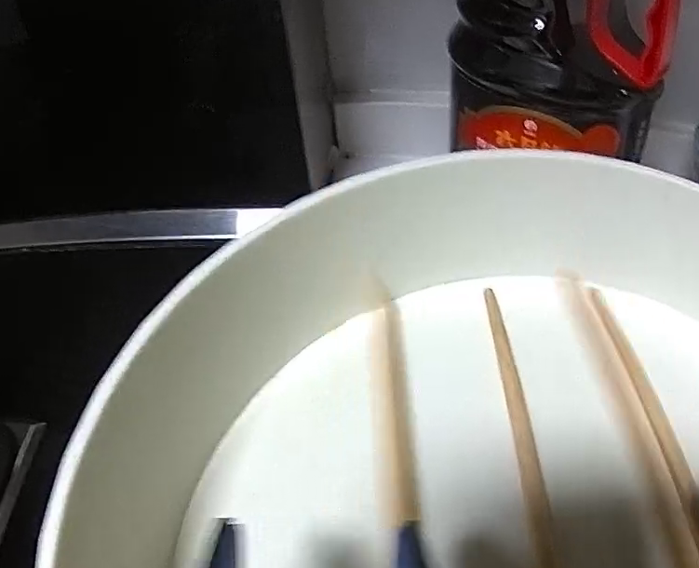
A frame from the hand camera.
Input: What's the distance from my viewpoint to the spot at pixel (485, 469)?
Output: 17.9 cm.
Input: Out of the spot at pixel (47, 293) and the spot at pixel (307, 435), which is closer in?
Output: The spot at pixel (307, 435).
Input: Please tell me the depth of the spot at pixel (236, 124) as seen from the camera.
Output: 27.7 cm.
Input: Which one's further back, the spot at pixel (301, 273) or the spot at pixel (88, 313)?
Output: The spot at pixel (88, 313).
Input: The spot at pixel (136, 176) — depth?
Output: 30.6 cm.
Input: What's the 3D distance the spot at pixel (307, 435) to the spot at pixel (136, 176)?
Output: 19.4 cm.
